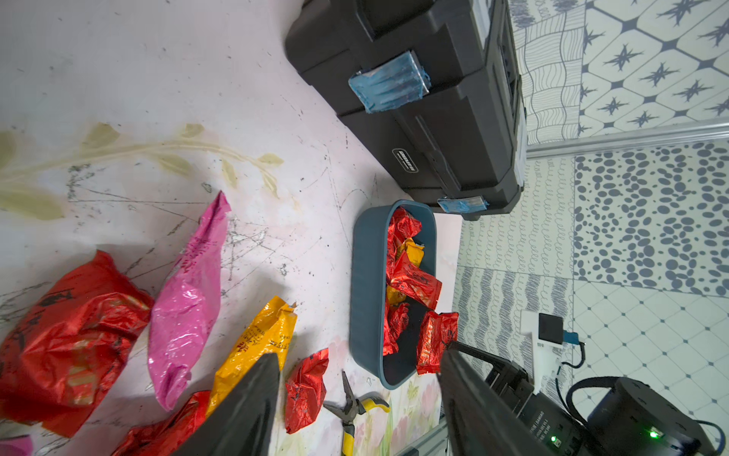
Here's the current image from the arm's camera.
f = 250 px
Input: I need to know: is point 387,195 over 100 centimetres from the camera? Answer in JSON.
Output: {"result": false}
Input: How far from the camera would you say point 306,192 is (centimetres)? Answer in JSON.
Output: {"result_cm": 31.0}
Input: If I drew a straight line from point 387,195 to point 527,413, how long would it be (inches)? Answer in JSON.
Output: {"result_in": 13.0}
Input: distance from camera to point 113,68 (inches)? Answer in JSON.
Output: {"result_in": 7.0}
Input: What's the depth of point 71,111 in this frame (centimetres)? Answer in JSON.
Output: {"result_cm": 16.2}
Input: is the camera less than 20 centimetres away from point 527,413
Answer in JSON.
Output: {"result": false}
